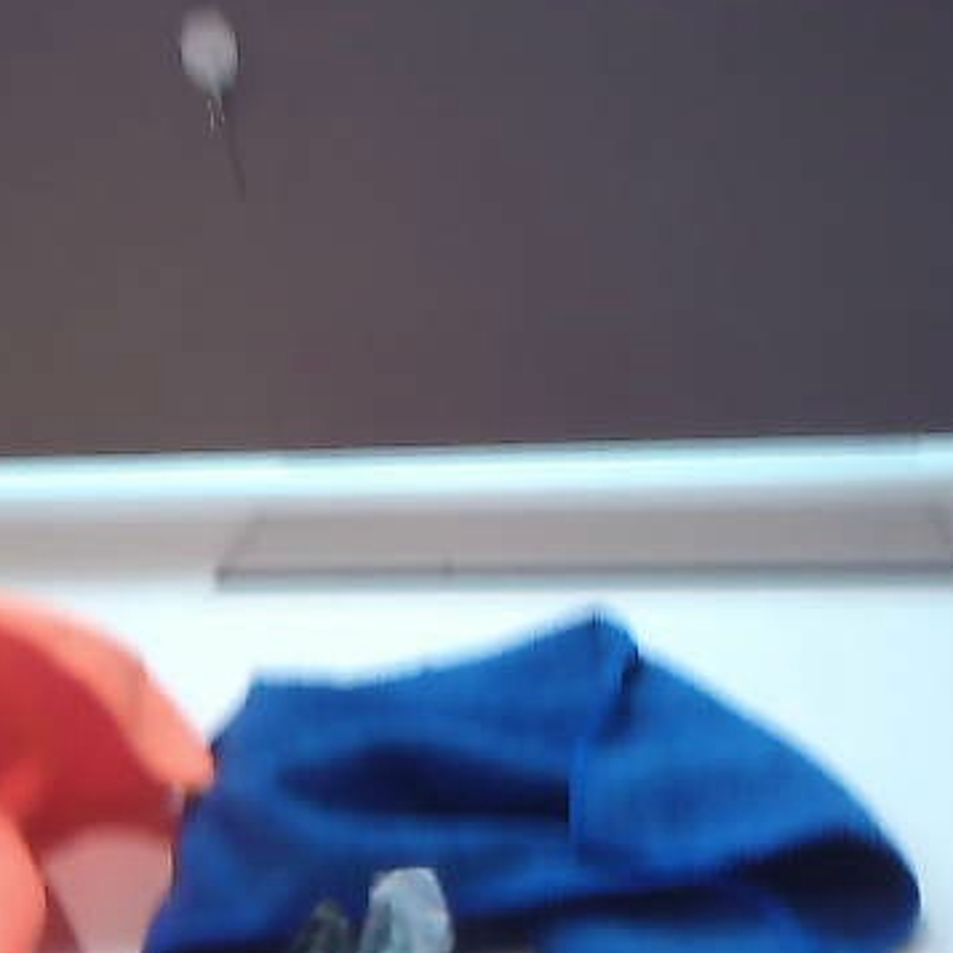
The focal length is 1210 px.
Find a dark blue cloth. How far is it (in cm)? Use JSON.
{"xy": [609, 820], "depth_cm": 37.4}
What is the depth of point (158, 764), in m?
0.390
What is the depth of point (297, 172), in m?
0.666
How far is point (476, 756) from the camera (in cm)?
39.0
